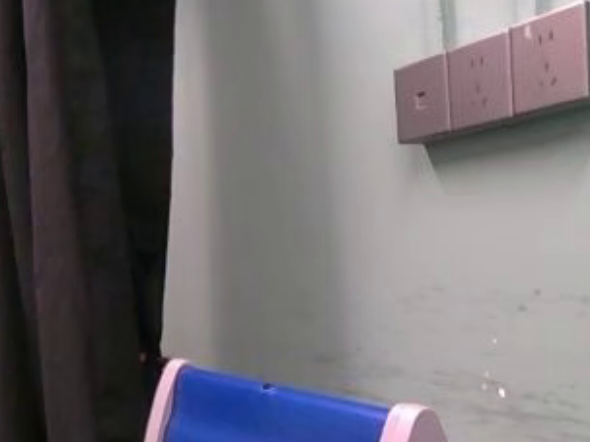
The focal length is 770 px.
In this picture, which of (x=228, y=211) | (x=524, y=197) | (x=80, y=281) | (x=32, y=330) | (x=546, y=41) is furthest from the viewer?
(x=228, y=211)

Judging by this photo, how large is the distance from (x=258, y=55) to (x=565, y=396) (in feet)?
2.387

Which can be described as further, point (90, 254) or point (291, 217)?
point (291, 217)

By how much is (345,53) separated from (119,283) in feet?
1.404

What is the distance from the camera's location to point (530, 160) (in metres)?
0.808

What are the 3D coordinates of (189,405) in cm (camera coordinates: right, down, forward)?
(-8.4, 14.8, 60.1)

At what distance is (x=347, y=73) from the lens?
105.7 cm

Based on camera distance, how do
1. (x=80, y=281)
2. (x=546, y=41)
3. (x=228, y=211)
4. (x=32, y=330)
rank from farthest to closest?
(x=228, y=211) → (x=32, y=330) → (x=80, y=281) → (x=546, y=41)

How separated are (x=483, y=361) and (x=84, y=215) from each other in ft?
1.732

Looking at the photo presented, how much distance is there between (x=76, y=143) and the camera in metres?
1.001

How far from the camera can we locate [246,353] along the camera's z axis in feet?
4.229

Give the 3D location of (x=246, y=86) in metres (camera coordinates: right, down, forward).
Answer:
(-0.078, -0.212, 1.274)

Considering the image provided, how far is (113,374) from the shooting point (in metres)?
0.983

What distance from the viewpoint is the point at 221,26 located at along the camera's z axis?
133.6cm

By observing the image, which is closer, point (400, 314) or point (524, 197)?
point (524, 197)

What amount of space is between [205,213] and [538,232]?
729 mm

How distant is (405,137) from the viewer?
35.99 inches

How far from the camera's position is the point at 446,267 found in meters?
0.906

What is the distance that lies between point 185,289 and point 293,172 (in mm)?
416

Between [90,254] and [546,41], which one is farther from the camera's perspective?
[90,254]

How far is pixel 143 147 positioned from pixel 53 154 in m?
0.293

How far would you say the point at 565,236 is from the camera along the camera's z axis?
0.771 m

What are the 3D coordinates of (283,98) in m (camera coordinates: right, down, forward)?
(-0.017, -0.180, 1.188)
